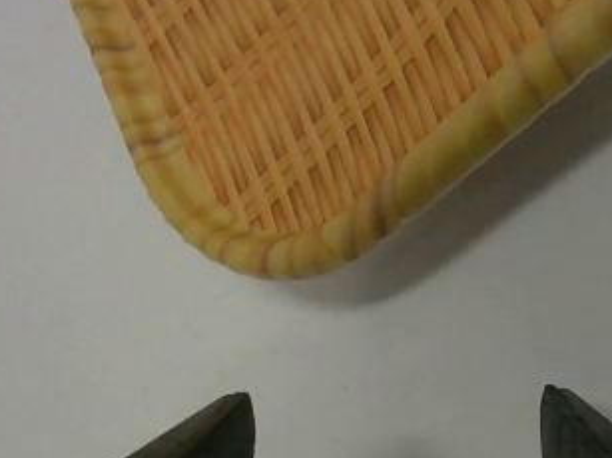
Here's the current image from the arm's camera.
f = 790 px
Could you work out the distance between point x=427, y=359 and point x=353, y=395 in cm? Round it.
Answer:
3
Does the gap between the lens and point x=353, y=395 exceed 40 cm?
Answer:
no
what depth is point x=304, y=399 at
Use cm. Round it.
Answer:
21
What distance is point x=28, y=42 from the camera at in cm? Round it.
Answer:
32
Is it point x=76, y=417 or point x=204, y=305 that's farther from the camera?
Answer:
point x=76, y=417
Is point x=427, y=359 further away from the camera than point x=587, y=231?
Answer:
yes
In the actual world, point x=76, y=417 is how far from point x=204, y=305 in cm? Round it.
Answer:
9
